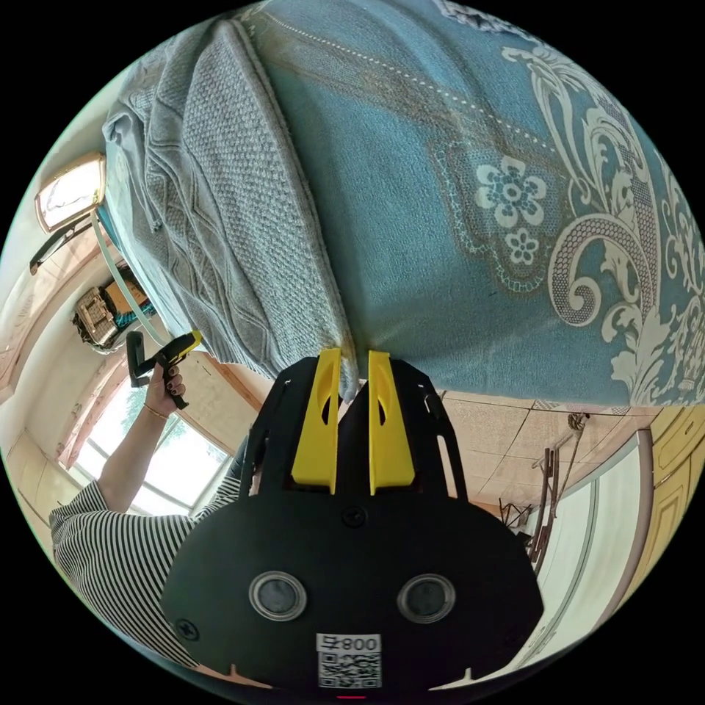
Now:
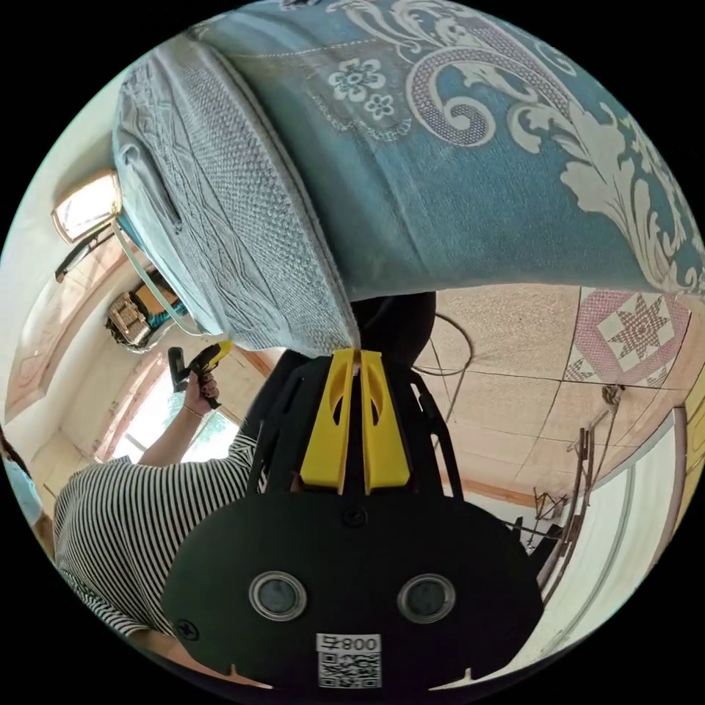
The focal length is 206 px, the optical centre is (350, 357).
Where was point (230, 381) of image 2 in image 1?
[196, 388]
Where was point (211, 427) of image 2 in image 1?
[172, 431]
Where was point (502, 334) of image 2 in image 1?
hidden
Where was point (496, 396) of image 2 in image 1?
[467, 420]
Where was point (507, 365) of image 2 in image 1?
[481, 394]
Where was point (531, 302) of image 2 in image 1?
hidden
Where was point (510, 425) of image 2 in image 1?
[478, 445]
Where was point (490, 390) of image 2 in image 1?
[463, 414]
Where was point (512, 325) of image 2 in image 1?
hidden
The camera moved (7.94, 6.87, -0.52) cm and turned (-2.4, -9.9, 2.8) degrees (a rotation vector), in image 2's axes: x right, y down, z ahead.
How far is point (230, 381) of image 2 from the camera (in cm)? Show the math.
In image 1: (196, 388)
Lens distortion: too large to triangulate
Depth by eye ≈ 273.0 cm
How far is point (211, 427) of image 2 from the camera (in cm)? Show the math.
In image 1: (172, 431)
Lens distortion: too large to triangulate
Depth by eye ≈ 271.2 cm
